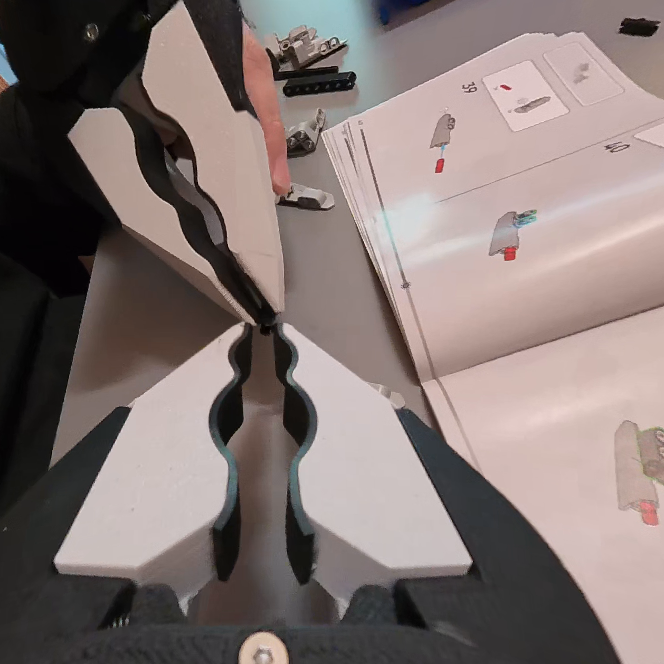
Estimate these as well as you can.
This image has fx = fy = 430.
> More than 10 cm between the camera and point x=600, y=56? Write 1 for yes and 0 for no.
1
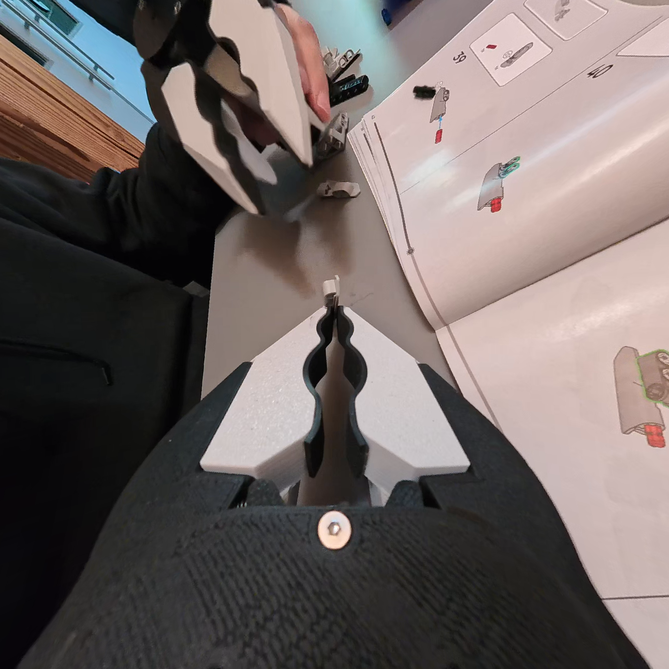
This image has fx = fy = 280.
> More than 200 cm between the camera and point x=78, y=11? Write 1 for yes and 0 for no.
1
